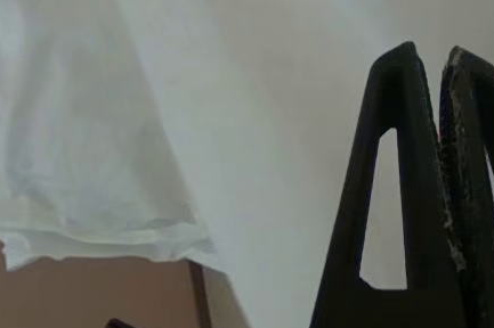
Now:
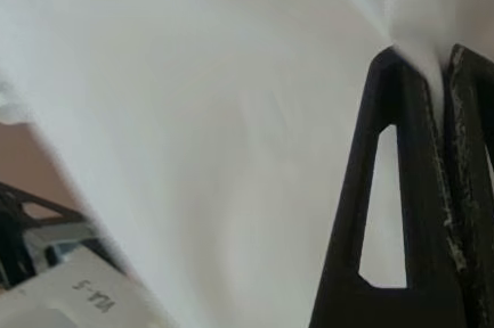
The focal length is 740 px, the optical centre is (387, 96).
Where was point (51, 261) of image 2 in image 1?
out of view
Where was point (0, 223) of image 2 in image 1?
out of view
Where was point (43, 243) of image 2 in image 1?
out of view
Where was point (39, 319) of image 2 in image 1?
out of view
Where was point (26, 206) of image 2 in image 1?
out of view
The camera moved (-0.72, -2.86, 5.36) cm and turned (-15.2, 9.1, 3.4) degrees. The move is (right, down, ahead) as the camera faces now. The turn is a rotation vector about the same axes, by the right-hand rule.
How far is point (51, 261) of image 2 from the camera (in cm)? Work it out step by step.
Same point in image 1: out of view, so can't triangulate
Depth: about 69.5 cm
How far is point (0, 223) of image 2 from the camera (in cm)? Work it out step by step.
Same point in image 1: out of view, so can't triangulate
Depth: about 78.3 cm
